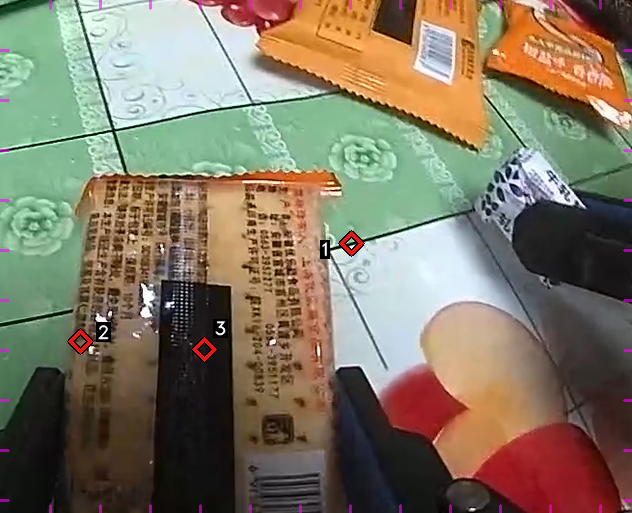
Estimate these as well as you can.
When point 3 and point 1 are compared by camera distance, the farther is point 1.
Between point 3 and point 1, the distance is 0.064m.
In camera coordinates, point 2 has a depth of 0.109m.
